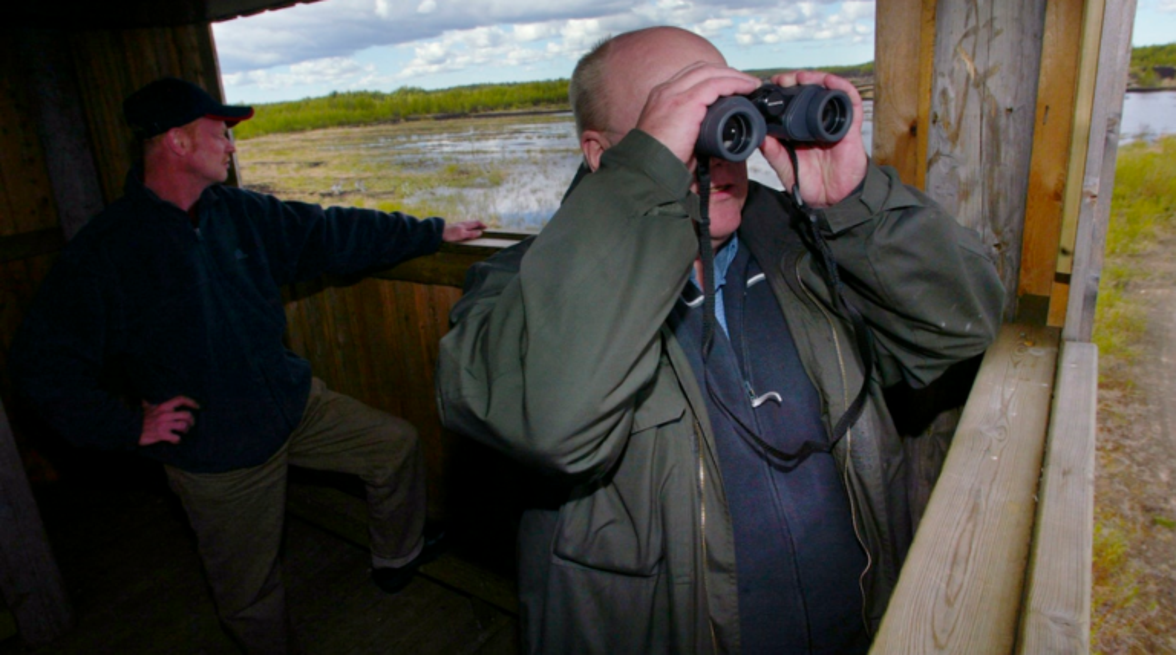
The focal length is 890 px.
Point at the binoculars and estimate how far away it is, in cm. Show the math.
Pixel: (774, 120)
Edge pixels: (699, 133), (852, 106)
Size in pixels = sqrt((852 - 699)^2 + (133 - 106)^2) = 155 px
Real size ≈ 17.5 cm
Depth = focal length * real size / size in pixels = 890 * 17.5 / 155 = 100.5 cm
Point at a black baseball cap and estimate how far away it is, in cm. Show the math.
Pixel: (175, 107)
Edge pixels: (123, 107), (251, 107)
Size in pixels = 251 - 123 = 128 px
Real size ≈ 23.7 cm
Depth = focal length * real size / size in pixels = 890 * 23.7 / 128 = 164.8 cm
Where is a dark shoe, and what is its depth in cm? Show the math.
Pixel: (409, 570)
Edge pixels: (380, 588), (444, 536)
Size in pixels = sqrt((444 - 380)^2 + (588 - 536)^2) = 82 px
Real size ≈ 18.6 cm
Depth = focal length * real size / size in pixels = 890 * 18.6 / 82 = 201.9 cm
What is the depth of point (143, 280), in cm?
160.3
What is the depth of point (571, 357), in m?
0.899
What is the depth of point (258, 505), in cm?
171.6
